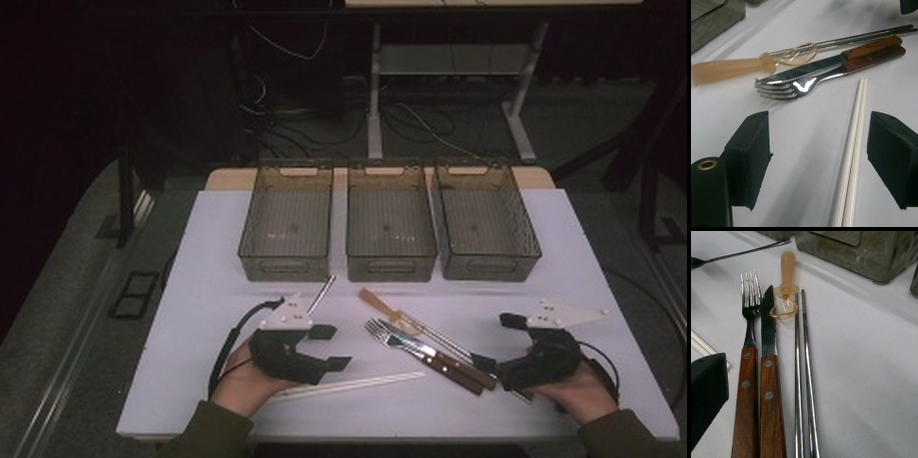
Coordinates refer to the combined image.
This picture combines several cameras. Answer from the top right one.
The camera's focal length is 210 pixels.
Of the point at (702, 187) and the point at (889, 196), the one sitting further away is the point at (889, 196).
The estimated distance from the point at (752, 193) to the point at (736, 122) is 109 millimetres.
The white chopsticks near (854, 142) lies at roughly 179 millimetres from the camera.
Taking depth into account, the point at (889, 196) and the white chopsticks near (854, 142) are 49 millimetres apart.
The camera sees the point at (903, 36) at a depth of 296 millimetres.
